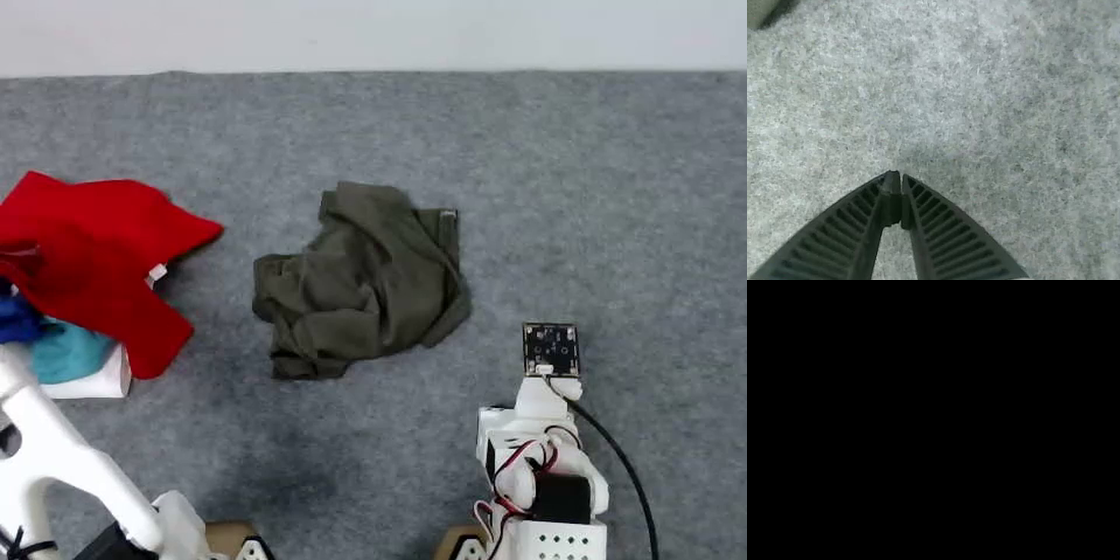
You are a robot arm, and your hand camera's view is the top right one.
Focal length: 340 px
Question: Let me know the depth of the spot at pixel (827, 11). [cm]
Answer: About 14.3 centimeters from the camera.

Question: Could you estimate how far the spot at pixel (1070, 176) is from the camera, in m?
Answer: Close to 0.140 meters.

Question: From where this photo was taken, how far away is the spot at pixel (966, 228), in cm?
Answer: 10.2 centimeters from the camera.

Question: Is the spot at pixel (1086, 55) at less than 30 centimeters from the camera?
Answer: yep

